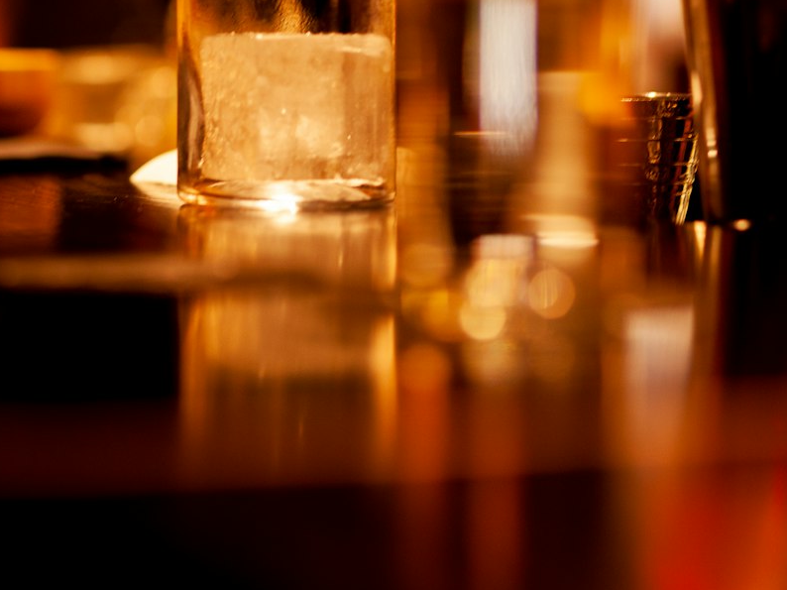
What's the as-the-crow-flies distance from the large ice cube seen at (296, 106) to the clear drinking glass seen at (285, 82)?
10 mm.
Verify: width of the large ice cube > 100 mm?
1. Yes
2. No
2
depth from camera for the clear drinking glass seen at (285, 82)
1. 1098 mm
2. 1614 mm
3. 2371 mm
4. 3483 mm
1
